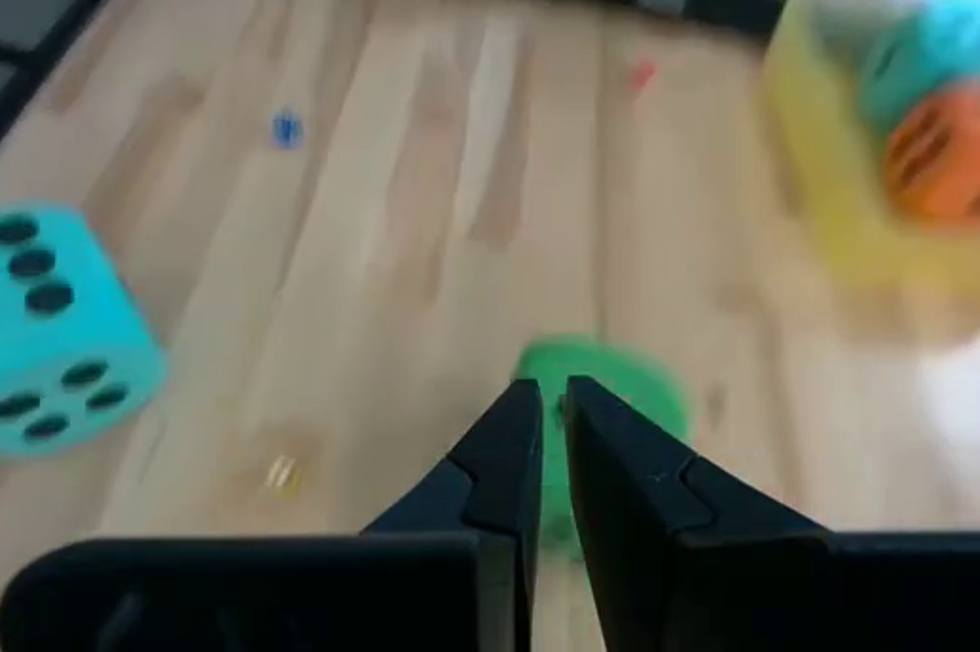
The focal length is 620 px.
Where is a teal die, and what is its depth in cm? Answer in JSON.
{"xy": [31, 351], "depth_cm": 23.3}
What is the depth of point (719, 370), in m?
0.37
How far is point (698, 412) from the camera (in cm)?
35.7
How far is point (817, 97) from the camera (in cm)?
43.6
